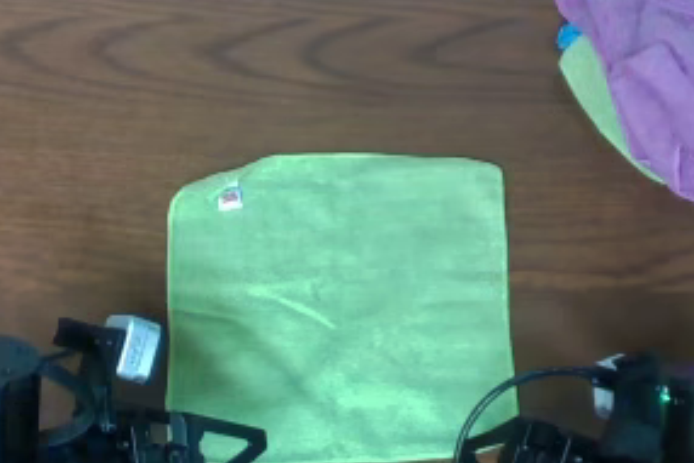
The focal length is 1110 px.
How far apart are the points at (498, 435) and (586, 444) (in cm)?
6.3
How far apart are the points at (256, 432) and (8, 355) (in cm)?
18.0
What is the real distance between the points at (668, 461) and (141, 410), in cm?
36.6
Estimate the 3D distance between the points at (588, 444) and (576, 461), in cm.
1.5
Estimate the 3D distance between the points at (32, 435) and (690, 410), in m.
0.393
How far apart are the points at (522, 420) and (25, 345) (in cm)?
32.9
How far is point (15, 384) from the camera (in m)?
0.642
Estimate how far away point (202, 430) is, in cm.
71.4
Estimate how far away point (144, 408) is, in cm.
81.4
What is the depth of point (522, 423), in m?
0.742
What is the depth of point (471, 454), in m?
0.799
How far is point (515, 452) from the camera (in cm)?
73.9
